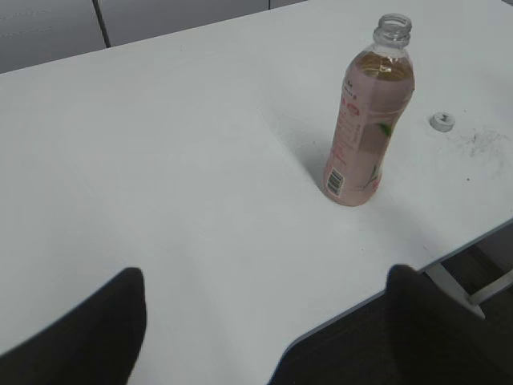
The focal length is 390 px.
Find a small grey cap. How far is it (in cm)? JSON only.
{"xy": [442, 122], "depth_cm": 55.3}
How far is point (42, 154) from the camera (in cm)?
52.4
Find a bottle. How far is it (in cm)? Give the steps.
Position in the image: (378, 87)
Endpoints: (341, 99), (398, 118)
Apparent size = √((398 − 341)² + (118 − 99)²) = 60 px
Physical size ≈ 5.4 cm
Depth = focal length × physical size / apparent size = 390 × 5.4 / 60 = 35.1 cm
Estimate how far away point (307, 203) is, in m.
0.471
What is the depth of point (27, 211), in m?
0.462
